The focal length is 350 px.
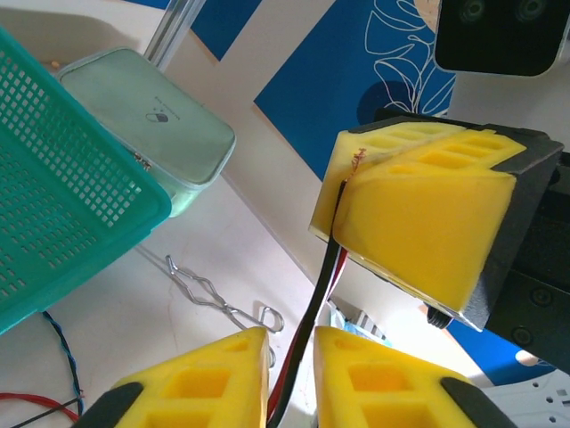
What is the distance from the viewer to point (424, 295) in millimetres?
80

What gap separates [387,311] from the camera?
2.483ft

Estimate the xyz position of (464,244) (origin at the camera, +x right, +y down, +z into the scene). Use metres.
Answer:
(0.039, 0.007, 0.076)

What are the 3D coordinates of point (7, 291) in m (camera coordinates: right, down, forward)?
(-0.290, 0.081, 0.362)

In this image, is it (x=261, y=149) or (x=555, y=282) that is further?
(x=261, y=149)

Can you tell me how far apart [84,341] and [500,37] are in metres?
0.447

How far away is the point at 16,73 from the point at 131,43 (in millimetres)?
332

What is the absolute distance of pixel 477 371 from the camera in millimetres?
706

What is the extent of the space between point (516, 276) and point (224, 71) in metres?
0.727

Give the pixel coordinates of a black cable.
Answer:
(321, 275)

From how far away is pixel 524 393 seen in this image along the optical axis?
591mm

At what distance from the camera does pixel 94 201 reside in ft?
1.515

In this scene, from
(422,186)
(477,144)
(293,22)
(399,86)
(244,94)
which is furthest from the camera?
(244,94)

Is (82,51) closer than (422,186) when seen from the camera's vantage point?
No

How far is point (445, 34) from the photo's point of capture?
13.1 centimetres

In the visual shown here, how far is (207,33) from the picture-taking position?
0.723 metres

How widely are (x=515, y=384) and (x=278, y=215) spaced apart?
0.552 metres

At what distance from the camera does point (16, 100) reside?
0.442 meters
